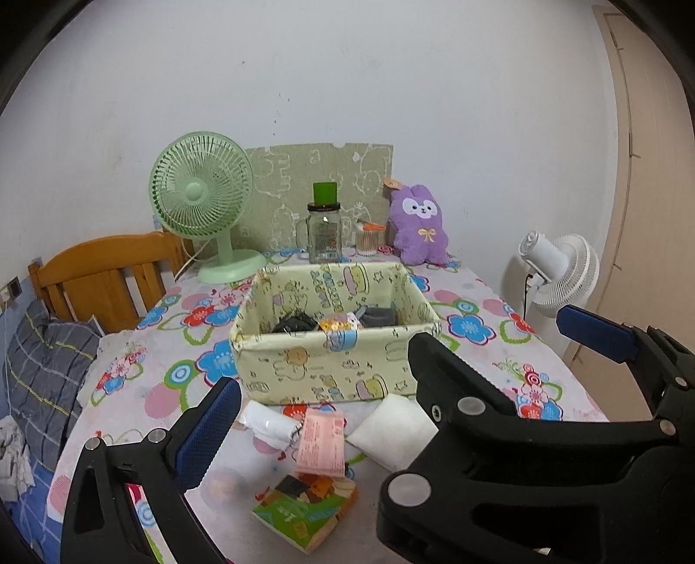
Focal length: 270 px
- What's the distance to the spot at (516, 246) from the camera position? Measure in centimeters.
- About 79.9 centimeters.
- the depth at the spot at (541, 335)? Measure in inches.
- Roughly 41.2 inches.
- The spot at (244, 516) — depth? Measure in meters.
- 0.160 meters from the camera.
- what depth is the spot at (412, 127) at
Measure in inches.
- Maybe 23.0 inches.
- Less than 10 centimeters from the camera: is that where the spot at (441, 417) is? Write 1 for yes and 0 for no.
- 1
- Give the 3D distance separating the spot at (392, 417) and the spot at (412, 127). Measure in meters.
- I'd say 0.684 meters.
